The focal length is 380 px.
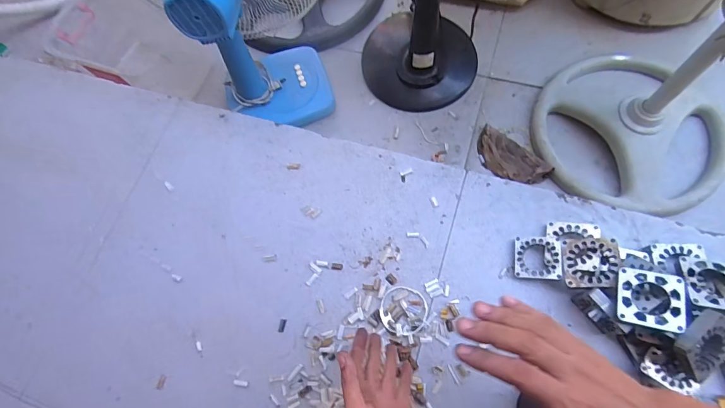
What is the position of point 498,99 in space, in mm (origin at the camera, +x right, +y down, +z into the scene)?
(341, -262, 965)

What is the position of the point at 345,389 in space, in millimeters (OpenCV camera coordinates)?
(-18, 200, 415)

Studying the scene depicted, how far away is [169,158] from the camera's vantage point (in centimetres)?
75.9

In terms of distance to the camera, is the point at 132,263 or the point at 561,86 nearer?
the point at 132,263

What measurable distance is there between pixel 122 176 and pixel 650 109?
3.498 feet

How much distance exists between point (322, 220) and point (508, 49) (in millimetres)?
713

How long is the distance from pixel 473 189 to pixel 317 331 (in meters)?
0.359

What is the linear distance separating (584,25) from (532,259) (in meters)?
0.764

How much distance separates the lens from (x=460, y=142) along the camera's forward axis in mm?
926

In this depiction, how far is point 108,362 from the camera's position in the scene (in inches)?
25.14

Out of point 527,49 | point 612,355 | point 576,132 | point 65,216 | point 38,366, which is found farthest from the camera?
point 527,49

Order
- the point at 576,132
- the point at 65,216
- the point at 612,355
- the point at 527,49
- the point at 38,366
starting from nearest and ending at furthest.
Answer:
1. the point at 612,355
2. the point at 38,366
3. the point at 65,216
4. the point at 576,132
5. the point at 527,49

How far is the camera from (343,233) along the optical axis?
2.216 feet

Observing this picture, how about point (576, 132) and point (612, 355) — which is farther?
point (576, 132)

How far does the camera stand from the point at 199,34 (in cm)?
66.6

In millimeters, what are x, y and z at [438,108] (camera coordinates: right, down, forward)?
(191, -239, 968)

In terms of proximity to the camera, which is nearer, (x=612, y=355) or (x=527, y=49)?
(x=612, y=355)

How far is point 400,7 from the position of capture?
1.093 metres

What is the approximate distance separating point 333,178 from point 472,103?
469 millimetres

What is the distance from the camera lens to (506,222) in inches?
25.76

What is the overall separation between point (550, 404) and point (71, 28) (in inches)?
50.20

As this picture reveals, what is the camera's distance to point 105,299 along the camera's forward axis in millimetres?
672

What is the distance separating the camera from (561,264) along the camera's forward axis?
1.919 feet
